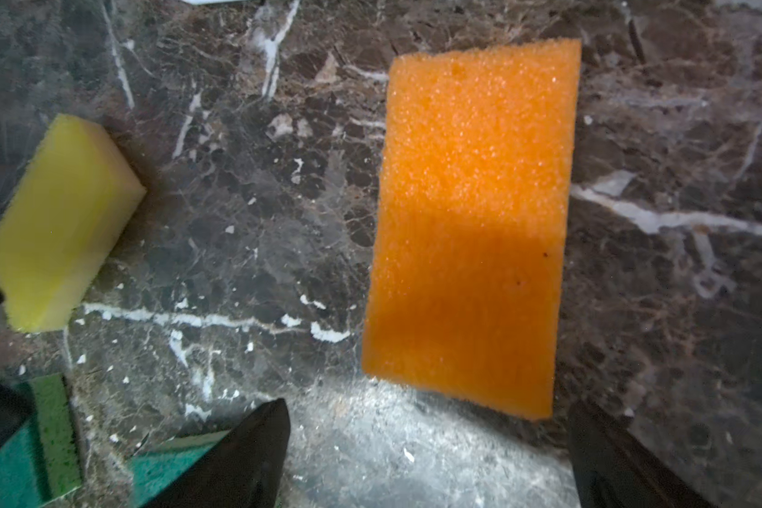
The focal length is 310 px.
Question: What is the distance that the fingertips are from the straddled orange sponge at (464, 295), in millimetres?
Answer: ~38 mm

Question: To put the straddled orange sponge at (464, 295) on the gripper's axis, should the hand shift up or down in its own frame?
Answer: up

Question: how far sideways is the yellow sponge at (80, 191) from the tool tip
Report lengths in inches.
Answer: 7.8 in to the left

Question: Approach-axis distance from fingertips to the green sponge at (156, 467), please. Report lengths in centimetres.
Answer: ~2.5 cm

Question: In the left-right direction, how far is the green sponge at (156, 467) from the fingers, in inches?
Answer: 5.0 in to the left

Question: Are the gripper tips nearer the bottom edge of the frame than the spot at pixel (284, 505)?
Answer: no

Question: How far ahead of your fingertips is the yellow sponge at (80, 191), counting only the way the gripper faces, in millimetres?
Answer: ~114 mm

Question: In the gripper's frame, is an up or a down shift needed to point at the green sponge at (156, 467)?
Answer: down

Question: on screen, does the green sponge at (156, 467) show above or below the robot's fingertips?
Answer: below

